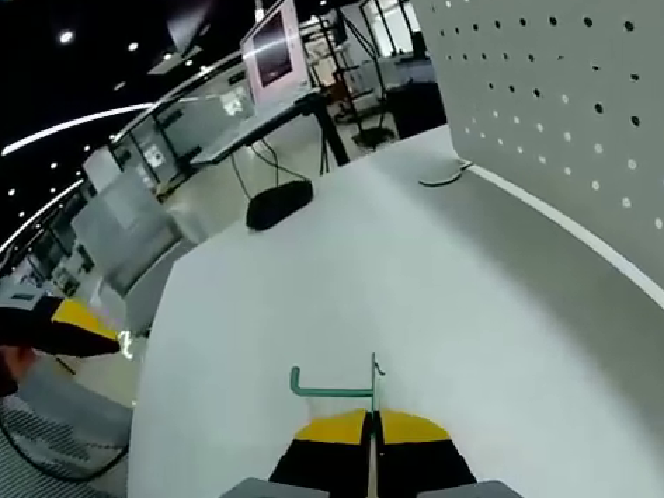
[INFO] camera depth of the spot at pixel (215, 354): 9.2 inches.
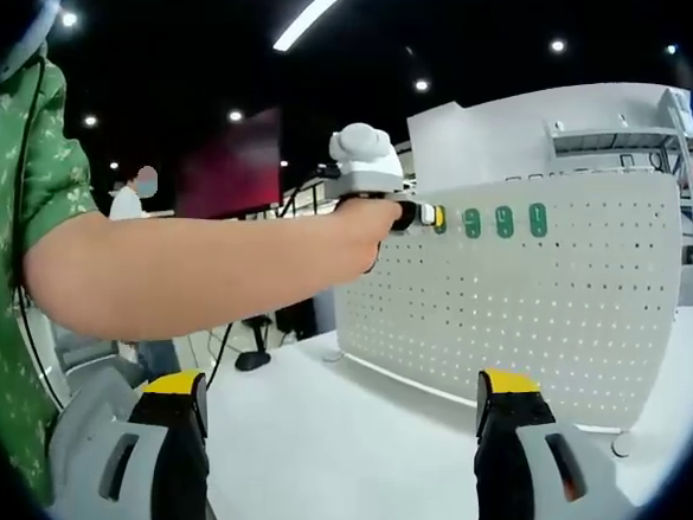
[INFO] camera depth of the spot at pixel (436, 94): 97.5 inches.
